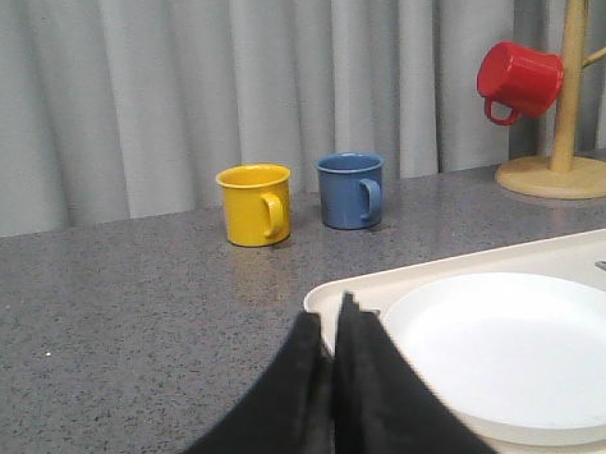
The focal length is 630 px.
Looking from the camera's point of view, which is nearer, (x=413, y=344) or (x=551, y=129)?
(x=413, y=344)

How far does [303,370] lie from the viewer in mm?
96

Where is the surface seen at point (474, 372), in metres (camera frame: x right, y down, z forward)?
(0.114, 0.096, 0.411)

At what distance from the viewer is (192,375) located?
1.445ft

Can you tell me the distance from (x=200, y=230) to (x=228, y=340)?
248mm

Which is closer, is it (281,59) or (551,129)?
(281,59)

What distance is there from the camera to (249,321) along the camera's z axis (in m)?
0.51

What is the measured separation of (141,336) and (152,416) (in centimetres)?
10.5

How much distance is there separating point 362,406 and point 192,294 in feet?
1.59

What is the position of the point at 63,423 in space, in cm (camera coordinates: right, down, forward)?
(-14.7, 12.1, 40.2)

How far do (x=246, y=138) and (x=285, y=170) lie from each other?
12.4 cm

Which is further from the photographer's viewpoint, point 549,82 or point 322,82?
point 322,82

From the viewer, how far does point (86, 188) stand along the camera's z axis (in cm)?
75.2

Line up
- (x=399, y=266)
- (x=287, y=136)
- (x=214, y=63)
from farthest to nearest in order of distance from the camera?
(x=287, y=136)
(x=214, y=63)
(x=399, y=266)

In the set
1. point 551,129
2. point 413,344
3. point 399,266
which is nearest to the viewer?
point 413,344

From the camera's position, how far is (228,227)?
2.192 ft

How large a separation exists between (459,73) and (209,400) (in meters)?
0.58

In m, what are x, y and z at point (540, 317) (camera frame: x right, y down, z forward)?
(0.180, 0.069, 0.469)

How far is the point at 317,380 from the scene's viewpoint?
0.326ft

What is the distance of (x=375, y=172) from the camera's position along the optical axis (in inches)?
25.90

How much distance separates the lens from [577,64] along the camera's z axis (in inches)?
28.63

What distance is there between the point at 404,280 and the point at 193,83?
1.200 ft

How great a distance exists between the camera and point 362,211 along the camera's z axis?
2.194 feet
